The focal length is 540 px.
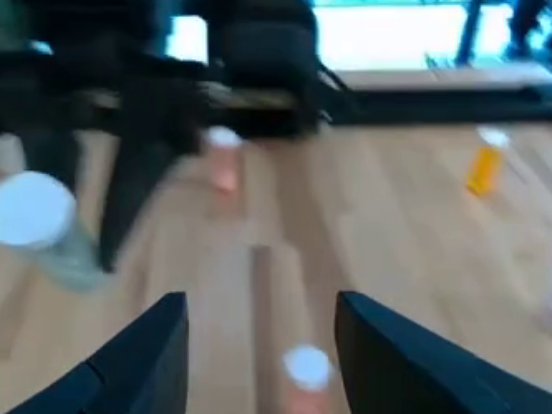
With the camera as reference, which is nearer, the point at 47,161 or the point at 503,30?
the point at 47,161

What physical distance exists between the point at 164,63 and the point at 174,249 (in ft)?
0.898

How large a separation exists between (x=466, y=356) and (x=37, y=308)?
0.407m

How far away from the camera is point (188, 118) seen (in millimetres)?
229

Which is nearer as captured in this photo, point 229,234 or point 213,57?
point 213,57

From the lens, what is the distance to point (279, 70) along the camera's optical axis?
0.233m

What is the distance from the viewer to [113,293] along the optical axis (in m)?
0.433

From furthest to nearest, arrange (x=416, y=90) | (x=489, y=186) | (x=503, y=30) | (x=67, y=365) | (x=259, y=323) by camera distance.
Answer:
(x=503, y=30) > (x=416, y=90) > (x=489, y=186) > (x=259, y=323) > (x=67, y=365)

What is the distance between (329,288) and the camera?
1.485ft

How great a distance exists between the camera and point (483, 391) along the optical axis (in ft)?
0.222

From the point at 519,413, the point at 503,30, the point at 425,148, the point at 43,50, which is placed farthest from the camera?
the point at 503,30

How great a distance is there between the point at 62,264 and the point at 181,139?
0.250 feet

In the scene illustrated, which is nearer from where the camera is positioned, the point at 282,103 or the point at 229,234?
the point at 282,103

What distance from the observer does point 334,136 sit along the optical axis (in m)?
0.653

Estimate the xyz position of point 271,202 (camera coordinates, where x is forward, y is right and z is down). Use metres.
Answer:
(0.545, -0.007, -0.004)

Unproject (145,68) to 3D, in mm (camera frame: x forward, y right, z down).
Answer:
(228, -57, -59)

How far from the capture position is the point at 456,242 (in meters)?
0.508

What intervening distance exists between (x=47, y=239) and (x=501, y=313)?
0.379 meters

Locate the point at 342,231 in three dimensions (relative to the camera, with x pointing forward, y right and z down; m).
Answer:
(0.514, 0.060, 0.023)

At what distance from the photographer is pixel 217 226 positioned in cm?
51.0

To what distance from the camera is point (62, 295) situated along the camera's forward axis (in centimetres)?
42.8

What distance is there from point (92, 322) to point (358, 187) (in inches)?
11.86

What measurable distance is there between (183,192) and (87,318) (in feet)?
0.600
